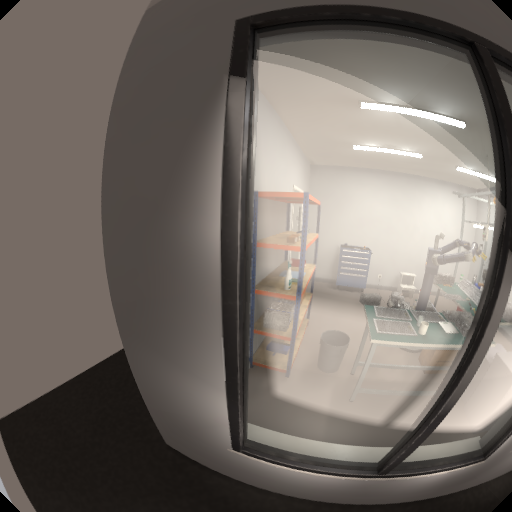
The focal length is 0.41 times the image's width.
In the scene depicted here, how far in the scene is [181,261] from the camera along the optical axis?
0.539 m

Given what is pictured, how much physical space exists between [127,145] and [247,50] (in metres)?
0.489

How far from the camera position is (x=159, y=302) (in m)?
0.612

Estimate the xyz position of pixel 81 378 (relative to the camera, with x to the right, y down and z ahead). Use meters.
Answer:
(-1.874, 1.315, 1.416)

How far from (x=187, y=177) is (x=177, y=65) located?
409mm

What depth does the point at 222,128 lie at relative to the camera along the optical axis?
0.423m

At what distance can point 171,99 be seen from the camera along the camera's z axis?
1.508 ft

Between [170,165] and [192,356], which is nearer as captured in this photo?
[170,165]

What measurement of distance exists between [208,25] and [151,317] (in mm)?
1016

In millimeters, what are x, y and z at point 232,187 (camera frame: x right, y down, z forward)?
(-52, -151, 443)

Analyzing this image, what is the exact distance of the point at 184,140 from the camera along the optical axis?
46.7 centimetres

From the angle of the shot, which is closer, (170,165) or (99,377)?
(170,165)

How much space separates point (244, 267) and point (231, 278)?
40mm

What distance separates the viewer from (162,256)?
1.854 feet

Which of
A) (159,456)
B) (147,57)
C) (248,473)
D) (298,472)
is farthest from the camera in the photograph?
(159,456)

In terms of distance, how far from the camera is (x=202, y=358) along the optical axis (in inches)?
23.21

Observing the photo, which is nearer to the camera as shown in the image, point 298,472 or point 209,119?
point 209,119

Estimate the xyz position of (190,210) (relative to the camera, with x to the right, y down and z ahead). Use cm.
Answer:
(-16.3, -11.3, 49.7)

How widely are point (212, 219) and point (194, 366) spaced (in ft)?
1.600

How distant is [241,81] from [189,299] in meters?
0.586

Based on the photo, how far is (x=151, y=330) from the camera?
0.668 meters

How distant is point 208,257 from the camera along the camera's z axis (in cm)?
50.1

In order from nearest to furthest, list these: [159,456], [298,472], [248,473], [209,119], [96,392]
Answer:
[209,119] → [298,472] → [248,473] → [159,456] → [96,392]
